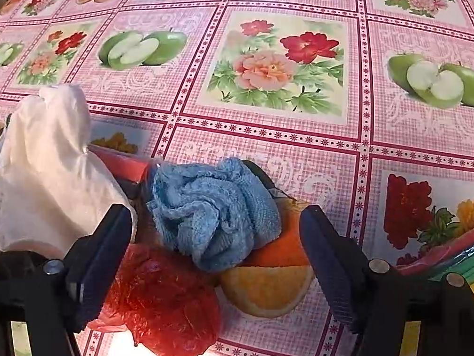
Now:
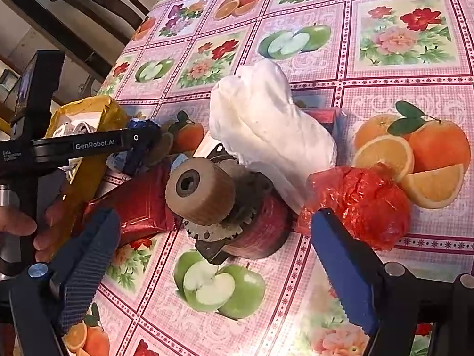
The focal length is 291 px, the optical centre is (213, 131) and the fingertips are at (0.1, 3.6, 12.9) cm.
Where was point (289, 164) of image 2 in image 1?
[77, 232]
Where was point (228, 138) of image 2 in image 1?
[12, 185]
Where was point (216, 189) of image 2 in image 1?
out of view
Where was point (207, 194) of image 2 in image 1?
out of view
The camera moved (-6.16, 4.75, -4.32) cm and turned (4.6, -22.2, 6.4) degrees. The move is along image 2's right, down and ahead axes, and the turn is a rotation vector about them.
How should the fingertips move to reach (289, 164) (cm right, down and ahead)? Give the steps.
Same point in image 1: (77, 232)
Lens distortion: too large to triangulate
Estimated depth ≈ 19.0 cm
Right of the camera = (x − centre x) × depth / focal length = (289 − 213) × 19.0 / 291 = 5.0 cm
Down from the camera = (y − centre y) × depth / focal length = (164 − 131) × 19.0 / 291 = 2.2 cm
From the fingertips = (right, down, depth) − fingertips = (5.0, 2.2, 19.0) − (0.1, 3.6, 12.9) = (4.9, -1.4, 6.1) cm
Is that point where the fingertips would close? no
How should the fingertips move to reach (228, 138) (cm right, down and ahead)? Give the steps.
Same point in image 1: (12, 185)
Lens distortion: too large to triangulate
Estimated depth ≈ 20.2 cm
Right of the camera = (x − centre x) × depth / focal length = (228 − 213) × 20.2 / 291 = 1.0 cm
Down from the camera = (y − centre y) × depth / focal length = (138 − 131) × 20.2 / 291 = 0.5 cm
From the fingertips = (right, down, depth) − fingertips = (1.0, 0.5, 20.2) − (0.1, 3.6, 12.9) = (0.9, -3.1, 7.3) cm
Is that point where the fingertips would close? no
